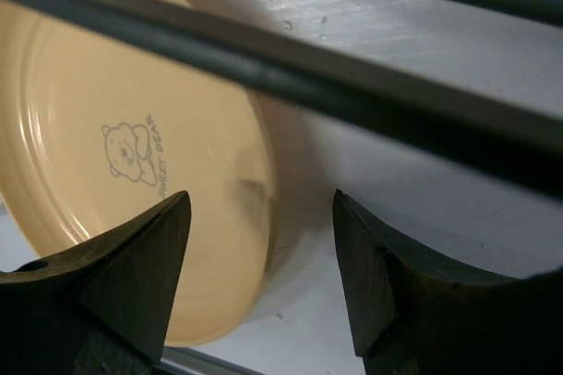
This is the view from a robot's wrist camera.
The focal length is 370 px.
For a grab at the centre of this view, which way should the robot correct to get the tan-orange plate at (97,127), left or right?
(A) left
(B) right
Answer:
A
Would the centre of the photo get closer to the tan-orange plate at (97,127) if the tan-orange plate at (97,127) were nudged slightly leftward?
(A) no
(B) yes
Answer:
A
